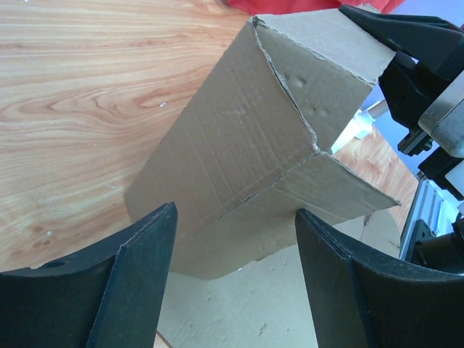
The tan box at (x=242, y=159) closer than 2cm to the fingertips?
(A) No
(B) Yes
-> A
